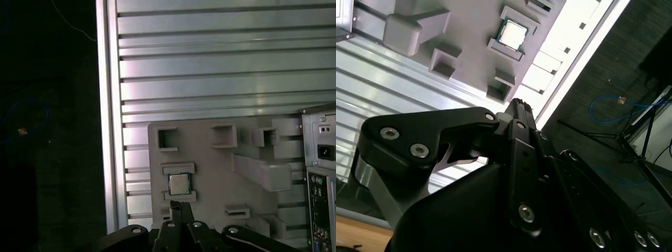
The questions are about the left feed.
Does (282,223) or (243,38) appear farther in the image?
(243,38)

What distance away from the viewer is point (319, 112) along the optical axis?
336 mm

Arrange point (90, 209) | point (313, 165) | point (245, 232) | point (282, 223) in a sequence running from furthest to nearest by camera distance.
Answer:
1. point (90, 209)
2. point (313, 165)
3. point (282, 223)
4. point (245, 232)

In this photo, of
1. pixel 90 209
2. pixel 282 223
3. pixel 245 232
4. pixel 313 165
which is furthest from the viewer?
pixel 90 209

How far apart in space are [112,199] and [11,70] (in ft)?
4.143

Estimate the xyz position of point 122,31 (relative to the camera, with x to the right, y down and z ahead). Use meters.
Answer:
(-0.082, -0.174, 0.372)

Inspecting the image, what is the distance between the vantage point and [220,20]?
375 millimetres

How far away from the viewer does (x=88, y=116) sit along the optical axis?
1206 millimetres

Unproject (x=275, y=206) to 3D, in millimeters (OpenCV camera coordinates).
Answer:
(188, 136, 360)

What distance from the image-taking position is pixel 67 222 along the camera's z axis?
46.49 inches

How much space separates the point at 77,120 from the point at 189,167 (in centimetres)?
102.8

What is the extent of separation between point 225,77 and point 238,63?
0.034 m

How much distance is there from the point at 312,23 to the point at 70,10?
130.4 cm

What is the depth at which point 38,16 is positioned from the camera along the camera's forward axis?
4.002 ft

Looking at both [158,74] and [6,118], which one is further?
[6,118]

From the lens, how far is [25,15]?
1218 mm

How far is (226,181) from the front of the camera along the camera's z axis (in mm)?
359

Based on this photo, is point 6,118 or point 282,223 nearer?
point 282,223

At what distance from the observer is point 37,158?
46.87 inches

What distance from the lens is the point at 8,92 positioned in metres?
1.196

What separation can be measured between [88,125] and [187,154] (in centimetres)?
98.2

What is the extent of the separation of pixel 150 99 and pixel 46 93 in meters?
1.089

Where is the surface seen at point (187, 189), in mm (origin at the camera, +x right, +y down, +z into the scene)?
(31, 102, 345)
